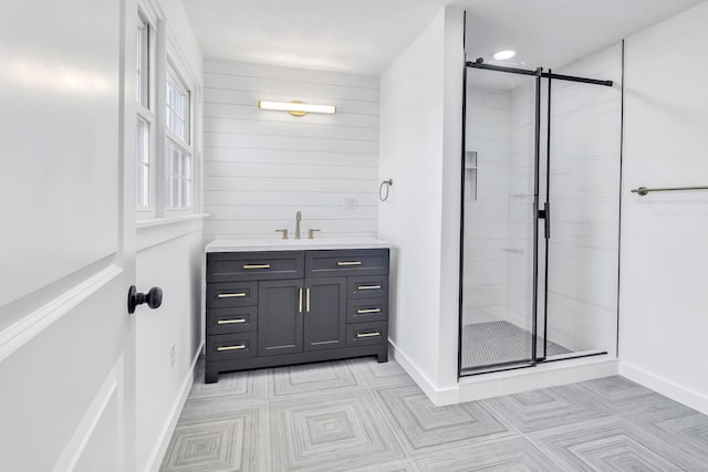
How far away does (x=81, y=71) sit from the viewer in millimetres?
531

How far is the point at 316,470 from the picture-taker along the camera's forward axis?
5.81 feet

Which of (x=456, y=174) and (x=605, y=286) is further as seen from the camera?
(x=605, y=286)

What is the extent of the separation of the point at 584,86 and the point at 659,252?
4.27 feet

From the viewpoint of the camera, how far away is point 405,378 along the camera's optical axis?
107 inches

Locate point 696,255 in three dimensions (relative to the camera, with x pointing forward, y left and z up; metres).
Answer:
(2.26, -2.09, -0.12)

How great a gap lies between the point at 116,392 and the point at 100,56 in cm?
63

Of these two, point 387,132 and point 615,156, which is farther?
point 387,132

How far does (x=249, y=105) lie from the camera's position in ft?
10.6

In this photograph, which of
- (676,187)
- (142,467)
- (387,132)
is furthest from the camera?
(387,132)

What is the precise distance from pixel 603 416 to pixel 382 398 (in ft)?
4.36

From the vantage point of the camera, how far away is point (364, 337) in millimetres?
2969

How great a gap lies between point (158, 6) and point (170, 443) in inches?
86.8

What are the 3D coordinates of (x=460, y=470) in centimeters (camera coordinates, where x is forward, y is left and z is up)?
(176, -51, -112)

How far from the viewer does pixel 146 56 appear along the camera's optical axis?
184cm

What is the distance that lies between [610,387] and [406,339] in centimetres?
143

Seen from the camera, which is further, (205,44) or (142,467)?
(205,44)

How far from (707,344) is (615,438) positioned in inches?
33.3

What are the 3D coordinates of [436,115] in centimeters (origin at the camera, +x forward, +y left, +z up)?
(238, -53, 78)

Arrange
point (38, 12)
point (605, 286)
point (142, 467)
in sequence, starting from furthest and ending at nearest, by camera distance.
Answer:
1. point (605, 286)
2. point (142, 467)
3. point (38, 12)

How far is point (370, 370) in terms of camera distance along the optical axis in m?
2.87

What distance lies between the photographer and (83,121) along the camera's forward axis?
21.5 inches

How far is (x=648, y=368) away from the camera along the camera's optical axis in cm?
256
